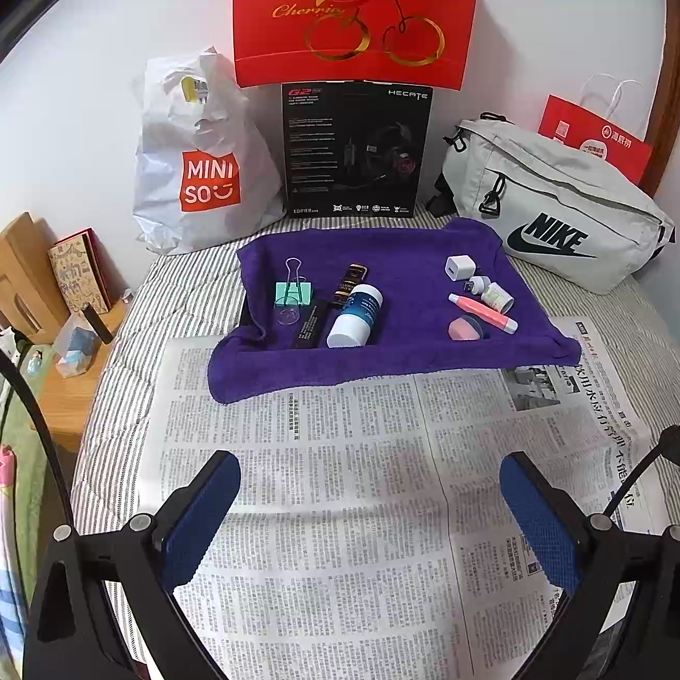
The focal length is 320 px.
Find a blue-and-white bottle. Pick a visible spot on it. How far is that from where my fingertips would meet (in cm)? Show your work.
Where the fingertips would meet: at (369, 446), depth ≈ 13.1 cm
Blue-and-white bottle: at (355, 315), depth ≈ 30.7 cm
Ahead = object depth - fingertip depth = 30.7 - 13.1 = 17.6 cm
Right of the fingertips ≈ -1.4 cm
Down from the fingertips ≈ -8.1 cm
Total distance = √(ahead² + right² + down²) = √(17.6² + (-1.4)² + (-8.1)²) = 19.4 cm
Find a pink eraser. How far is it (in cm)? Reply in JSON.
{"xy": [464, 329], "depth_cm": 32.7}
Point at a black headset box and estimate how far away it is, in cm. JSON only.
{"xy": [356, 149], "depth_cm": 39.6}
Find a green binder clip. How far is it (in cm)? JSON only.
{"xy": [292, 292], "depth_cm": 35.3}
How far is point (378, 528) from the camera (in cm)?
22.3
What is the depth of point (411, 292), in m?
0.38
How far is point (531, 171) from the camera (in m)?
0.36
